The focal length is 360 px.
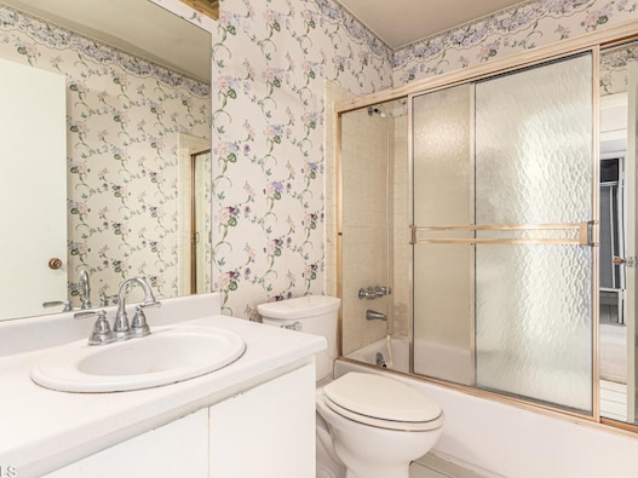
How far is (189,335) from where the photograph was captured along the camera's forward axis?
3.48ft

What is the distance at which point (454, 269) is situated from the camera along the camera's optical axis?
1.81 meters

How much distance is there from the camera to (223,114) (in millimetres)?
1427

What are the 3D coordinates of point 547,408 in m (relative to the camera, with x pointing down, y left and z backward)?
(0.67, -0.91, -1.43)

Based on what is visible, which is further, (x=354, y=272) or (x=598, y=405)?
(x=354, y=272)

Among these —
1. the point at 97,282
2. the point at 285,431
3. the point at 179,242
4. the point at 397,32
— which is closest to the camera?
the point at 285,431

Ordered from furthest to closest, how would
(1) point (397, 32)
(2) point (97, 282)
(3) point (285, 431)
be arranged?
1. (1) point (397, 32)
2. (2) point (97, 282)
3. (3) point (285, 431)

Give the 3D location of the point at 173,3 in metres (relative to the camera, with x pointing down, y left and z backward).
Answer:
(-0.84, 0.52, -1.28)

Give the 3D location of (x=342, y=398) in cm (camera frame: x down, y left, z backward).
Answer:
(58, -8, -131)

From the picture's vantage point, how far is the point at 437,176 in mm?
1859

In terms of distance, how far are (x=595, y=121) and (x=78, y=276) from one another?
1.86 meters

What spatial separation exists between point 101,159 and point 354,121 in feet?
4.75

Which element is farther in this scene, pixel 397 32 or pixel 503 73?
pixel 397 32

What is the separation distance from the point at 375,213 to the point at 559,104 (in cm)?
116

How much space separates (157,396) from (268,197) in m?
1.09

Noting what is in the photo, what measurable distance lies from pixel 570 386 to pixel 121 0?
214cm

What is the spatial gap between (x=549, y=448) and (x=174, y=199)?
1.69 meters

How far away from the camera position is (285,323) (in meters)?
1.49

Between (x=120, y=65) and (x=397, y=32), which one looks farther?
(x=397, y=32)

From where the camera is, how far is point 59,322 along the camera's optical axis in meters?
0.98

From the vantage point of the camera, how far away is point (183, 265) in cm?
129

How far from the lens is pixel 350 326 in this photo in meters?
2.14

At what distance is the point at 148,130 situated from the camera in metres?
1.19
